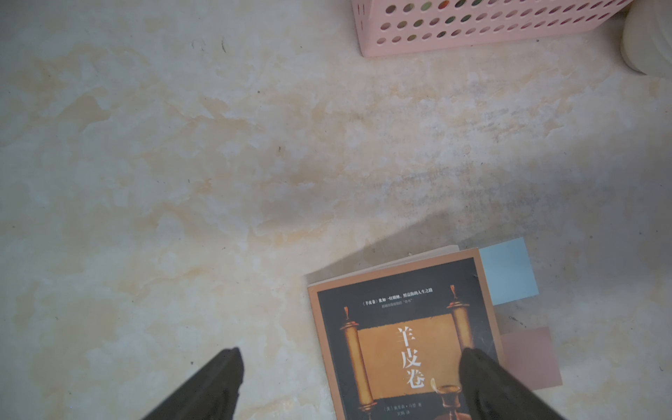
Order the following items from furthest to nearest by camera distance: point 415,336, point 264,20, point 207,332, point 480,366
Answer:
point 264,20 → point 207,332 → point 415,336 → point 480,366

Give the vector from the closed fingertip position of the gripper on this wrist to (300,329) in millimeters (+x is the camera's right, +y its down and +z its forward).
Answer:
(-37, 45, 118)

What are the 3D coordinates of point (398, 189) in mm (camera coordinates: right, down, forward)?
(57, -25, 230)

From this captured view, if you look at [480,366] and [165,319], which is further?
[165,319]

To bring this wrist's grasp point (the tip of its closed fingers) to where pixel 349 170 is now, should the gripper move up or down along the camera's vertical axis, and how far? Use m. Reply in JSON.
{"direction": "up", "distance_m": 0.093}

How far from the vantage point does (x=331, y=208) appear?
223 millimetres

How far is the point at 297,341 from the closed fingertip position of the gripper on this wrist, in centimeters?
13.5

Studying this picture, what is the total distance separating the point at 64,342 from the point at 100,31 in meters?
0.26

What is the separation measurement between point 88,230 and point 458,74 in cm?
37.4

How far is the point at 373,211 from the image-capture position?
226mm

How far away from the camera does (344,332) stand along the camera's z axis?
0.19 metres

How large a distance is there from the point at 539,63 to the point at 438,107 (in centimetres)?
12.4

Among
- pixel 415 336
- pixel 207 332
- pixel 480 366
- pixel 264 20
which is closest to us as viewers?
pixel 480 366

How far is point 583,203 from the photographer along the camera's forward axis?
0.801 ft

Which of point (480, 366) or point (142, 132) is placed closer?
point (480, 366)

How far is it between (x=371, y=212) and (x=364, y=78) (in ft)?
0.41

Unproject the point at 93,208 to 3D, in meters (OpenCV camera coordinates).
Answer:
(-0.217, -0.007, 0.205)

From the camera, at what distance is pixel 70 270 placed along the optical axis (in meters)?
0.20

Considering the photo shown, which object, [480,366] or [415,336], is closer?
[480,366]

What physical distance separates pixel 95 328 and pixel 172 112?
18.8 cm

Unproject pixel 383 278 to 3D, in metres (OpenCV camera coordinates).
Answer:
(0.033, 0.045, 0.184)

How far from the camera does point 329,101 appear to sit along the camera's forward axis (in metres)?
0.23

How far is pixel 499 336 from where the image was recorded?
0.592 feet

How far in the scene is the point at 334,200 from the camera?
0.22 m

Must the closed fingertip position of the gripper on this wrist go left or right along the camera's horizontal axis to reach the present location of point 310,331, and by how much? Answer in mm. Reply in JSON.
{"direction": "left", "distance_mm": 27}

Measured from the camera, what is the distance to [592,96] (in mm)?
253

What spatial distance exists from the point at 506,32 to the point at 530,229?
0.596ft
